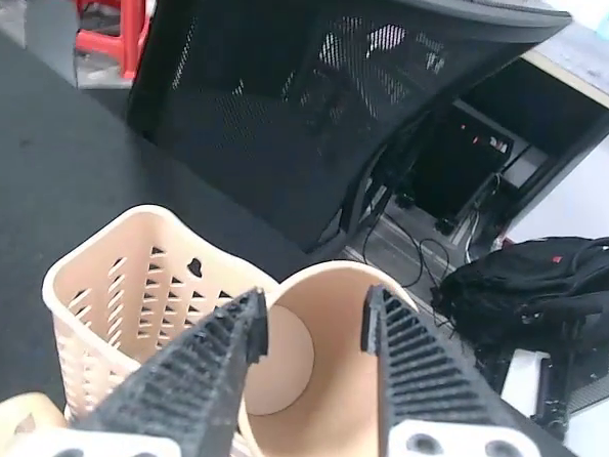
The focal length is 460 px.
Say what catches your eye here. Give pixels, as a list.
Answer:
- raised cup (284, 379)

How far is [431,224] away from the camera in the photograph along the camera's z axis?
1308mm

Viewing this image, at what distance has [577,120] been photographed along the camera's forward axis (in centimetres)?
112.3

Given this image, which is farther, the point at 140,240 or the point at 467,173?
the point at 467,173

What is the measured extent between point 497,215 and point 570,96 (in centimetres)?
35.2

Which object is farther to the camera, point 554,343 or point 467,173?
point 467,173

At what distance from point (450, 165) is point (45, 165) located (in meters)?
1.04

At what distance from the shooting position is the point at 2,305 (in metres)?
0.34

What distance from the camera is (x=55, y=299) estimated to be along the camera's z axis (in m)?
0.19

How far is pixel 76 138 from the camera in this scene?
45.0cm

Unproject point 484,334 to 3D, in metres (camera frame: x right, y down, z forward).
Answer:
(0.369, 0.217, 0.966)

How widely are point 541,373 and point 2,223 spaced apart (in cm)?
83.7

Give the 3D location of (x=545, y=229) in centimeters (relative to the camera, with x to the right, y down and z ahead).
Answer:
(65.9, 0.1, 128.8)

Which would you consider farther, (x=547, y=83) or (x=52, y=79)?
(x=547, y=83)

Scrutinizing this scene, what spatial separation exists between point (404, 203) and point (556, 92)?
456 millimetres

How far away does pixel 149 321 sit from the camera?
0.29 meters

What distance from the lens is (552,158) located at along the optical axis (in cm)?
120.4

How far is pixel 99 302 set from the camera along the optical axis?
0.24 metres
